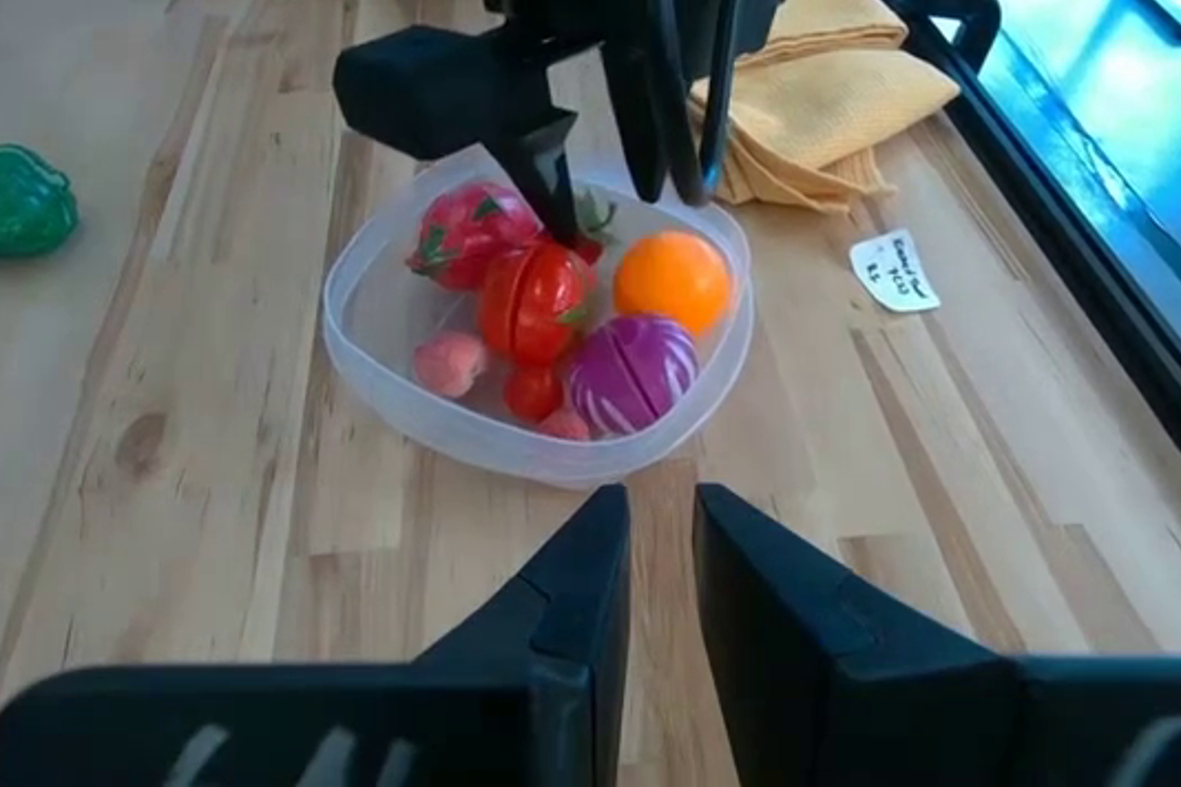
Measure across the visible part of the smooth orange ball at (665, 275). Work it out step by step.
True span ≈ 5.2 cm
Edges: (623, 263), (731, 295)
Span in pixels = √((731 - 623)² + (295 - 263)²) = 113 px
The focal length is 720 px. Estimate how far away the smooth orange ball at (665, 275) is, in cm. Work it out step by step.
Depth = focal length × true span / span in pixels = 720 × 5.2 / 113 = 33.1 cm
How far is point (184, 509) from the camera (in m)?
0.29
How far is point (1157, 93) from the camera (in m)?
2.69
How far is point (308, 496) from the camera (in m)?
0.30
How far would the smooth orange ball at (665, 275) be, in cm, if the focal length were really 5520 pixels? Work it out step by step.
Depth = focal length × true span / span in pixels = 5520 × 5.2 / 113 = 254.0 cm
